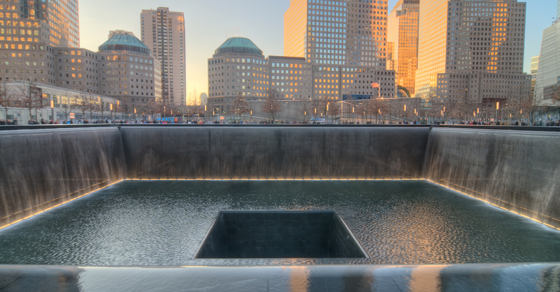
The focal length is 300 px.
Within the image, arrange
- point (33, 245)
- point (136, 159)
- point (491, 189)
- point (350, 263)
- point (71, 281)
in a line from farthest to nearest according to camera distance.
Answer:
point (136, 159), point (491, 189), point (33, 245), point (350, 263), point (71, 281)

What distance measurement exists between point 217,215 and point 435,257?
10.4m

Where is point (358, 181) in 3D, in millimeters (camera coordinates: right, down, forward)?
(6863, 3082, 26452)

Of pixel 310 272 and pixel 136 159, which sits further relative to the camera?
pixel 136 159

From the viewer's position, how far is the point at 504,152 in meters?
18.9

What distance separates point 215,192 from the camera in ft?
70.8

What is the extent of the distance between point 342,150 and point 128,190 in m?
18.2

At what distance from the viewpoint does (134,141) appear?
27585mm

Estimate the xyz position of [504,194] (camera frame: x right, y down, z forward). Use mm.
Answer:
(13530, 2953, 18307)

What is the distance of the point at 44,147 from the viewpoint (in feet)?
59.9

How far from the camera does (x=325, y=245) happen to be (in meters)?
16.1

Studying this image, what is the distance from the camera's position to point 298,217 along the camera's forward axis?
54.6 ft

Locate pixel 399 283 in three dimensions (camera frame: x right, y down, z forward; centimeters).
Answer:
(211, 245, 538)

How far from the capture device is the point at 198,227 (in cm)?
1452

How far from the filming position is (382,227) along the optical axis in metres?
14.7

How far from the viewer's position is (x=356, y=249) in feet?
40.3

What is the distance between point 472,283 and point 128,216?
15934mm

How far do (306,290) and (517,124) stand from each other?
229 feet

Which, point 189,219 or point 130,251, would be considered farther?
point 189,219

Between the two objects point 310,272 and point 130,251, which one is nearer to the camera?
point 310,272

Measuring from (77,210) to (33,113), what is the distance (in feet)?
167

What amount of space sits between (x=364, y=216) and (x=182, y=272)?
12427mm

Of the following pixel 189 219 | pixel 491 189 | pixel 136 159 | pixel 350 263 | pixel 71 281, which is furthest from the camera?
pixel 136 159
